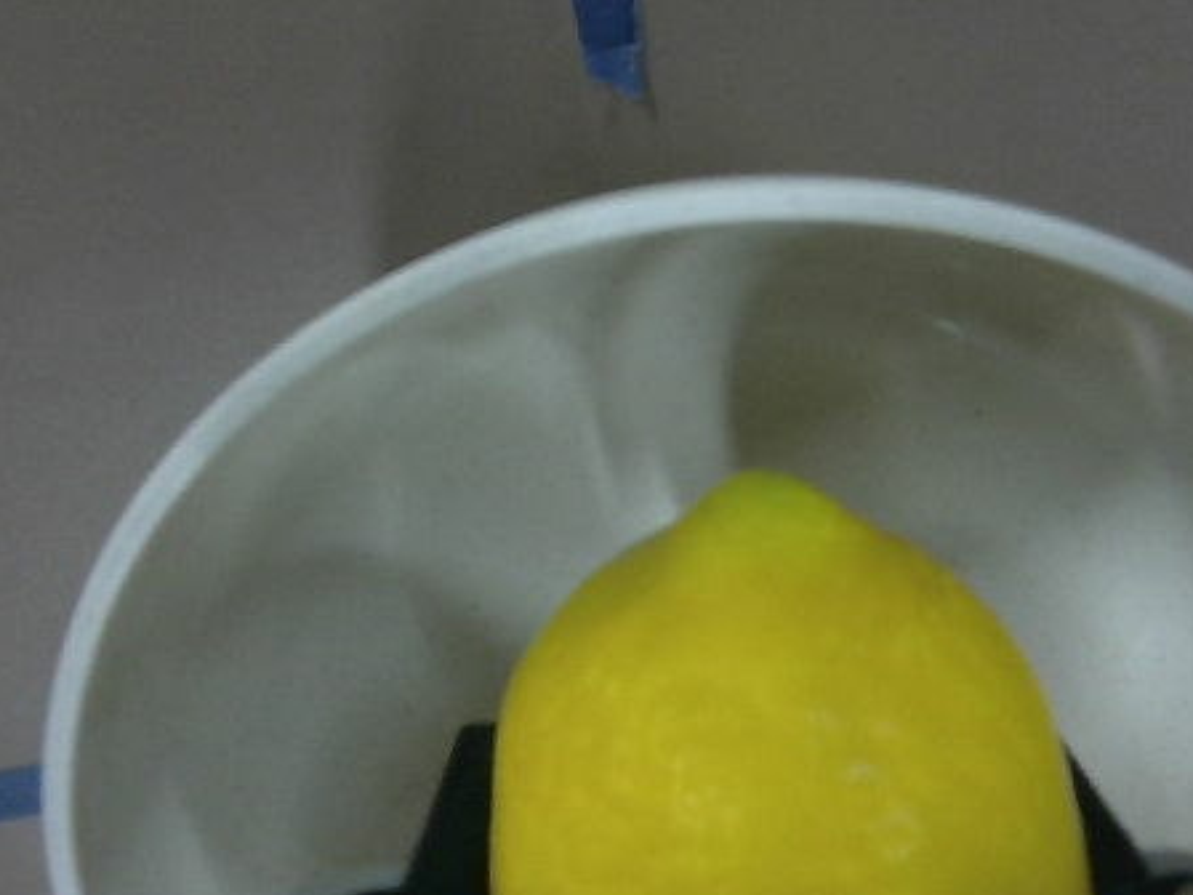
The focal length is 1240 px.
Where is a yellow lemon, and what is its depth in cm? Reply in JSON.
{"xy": [781, 752], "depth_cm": 11.5}
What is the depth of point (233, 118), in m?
0.176
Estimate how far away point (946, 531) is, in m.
0.192
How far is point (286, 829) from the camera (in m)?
0.163
